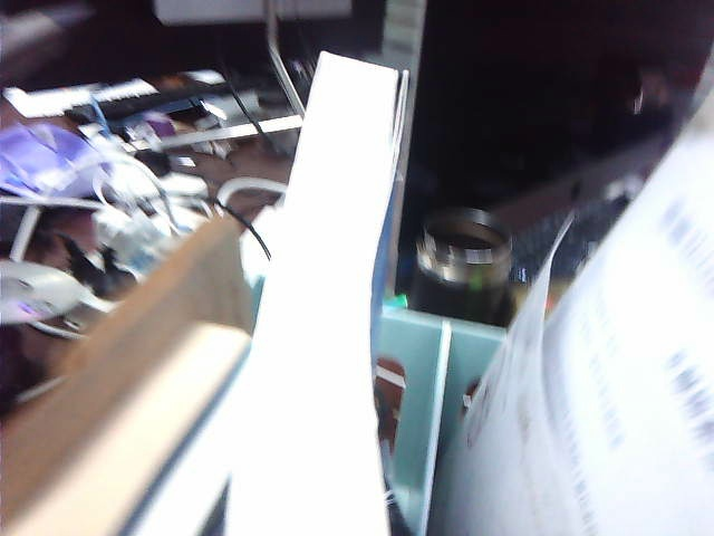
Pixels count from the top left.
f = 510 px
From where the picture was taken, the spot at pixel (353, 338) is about 8.8 centimetres away.
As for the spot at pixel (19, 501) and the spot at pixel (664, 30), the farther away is the spot at pixel (664, 30).
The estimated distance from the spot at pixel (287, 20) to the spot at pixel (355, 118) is 85.1 centimetres.
